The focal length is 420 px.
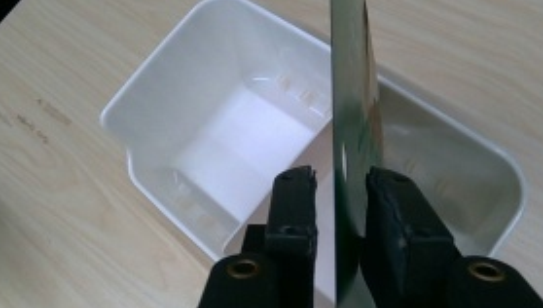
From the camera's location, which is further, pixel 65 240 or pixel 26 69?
pixel 26 69

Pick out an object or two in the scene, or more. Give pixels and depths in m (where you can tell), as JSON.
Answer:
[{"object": "packet", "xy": [353, 119]}, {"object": "bin", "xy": [178, 82], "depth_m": 0.308}]

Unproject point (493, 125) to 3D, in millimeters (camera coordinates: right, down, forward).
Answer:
(163, -21, 302)

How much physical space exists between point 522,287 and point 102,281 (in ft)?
1.121

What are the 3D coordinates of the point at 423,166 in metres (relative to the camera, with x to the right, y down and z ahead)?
(0.104, 0.009, 0.283)

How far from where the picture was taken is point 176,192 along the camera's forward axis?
0.329 m

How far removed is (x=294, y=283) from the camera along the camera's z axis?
7.5 centimetres

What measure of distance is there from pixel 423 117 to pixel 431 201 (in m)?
0.081

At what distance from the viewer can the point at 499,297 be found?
59 mm

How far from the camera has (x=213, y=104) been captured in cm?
35.1

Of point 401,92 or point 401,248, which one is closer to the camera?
point 401,248

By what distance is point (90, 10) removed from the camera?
448mm

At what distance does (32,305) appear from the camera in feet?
1.162

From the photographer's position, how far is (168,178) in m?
0.334

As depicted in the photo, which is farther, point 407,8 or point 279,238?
point 407,8

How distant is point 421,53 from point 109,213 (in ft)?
0.947

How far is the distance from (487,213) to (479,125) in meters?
0.085

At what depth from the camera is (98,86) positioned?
0.412 m
